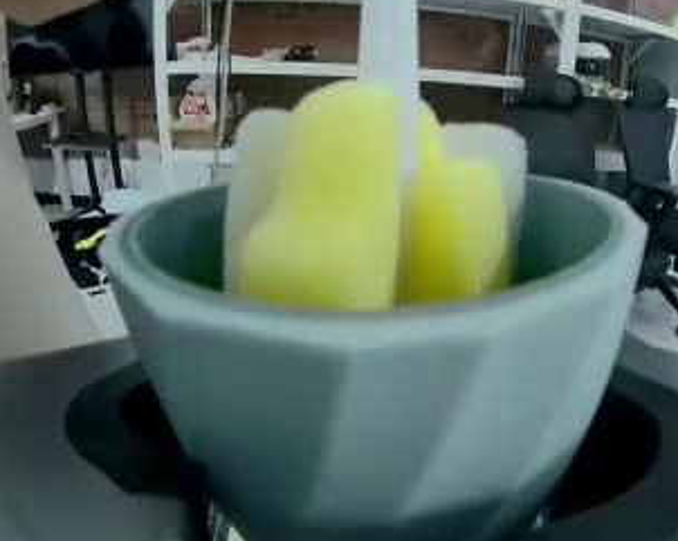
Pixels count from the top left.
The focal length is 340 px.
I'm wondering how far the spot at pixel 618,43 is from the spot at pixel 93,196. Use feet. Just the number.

12.8

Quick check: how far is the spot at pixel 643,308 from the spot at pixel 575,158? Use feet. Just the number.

2.9

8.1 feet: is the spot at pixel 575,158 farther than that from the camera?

nope

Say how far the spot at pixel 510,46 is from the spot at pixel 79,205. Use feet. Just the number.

11.0

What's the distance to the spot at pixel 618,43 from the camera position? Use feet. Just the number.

5.1

